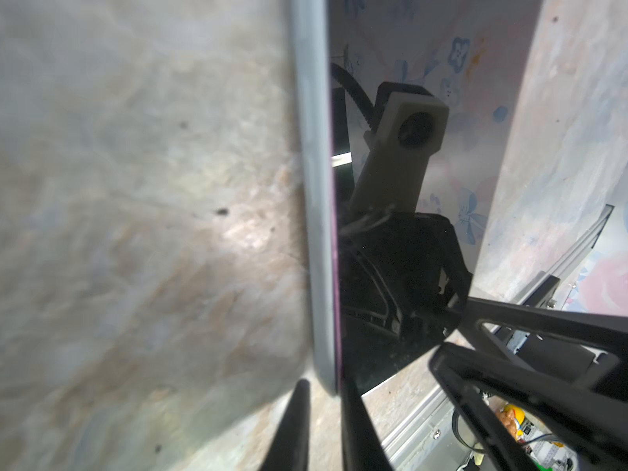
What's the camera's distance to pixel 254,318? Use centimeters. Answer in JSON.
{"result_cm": 7.6}
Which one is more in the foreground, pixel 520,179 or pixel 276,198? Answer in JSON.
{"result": "pixel 276,198"}
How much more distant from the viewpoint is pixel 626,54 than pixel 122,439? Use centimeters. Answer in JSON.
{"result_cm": 10.2}
